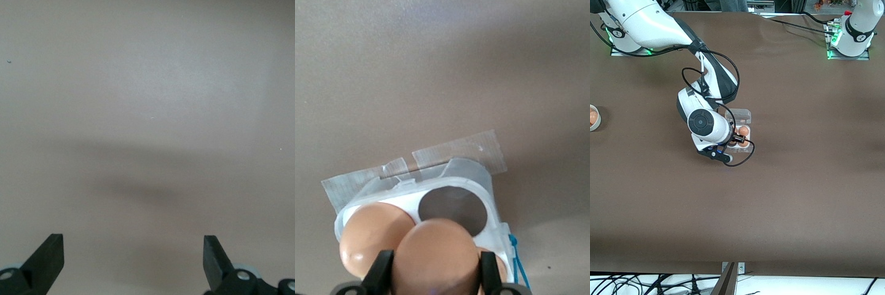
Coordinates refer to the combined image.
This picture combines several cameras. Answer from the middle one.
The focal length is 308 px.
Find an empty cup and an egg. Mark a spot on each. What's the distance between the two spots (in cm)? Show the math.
Empty cup: at (454, 210), depth: about 18.1 cm
Egg: at (434, 273), depth: about 13.1 cm
Difference across the image: about 2.0 cm
Depth difference = 18.1 - 13.1 = 5.0 cm
Total distance = sqrt(difference across the image^2 + depth difference^2) = sqrt(2.0^2 + 5.0^2) = 5.4 cm
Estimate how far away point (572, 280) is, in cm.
23.3
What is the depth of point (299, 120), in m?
0.205
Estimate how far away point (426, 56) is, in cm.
17.9
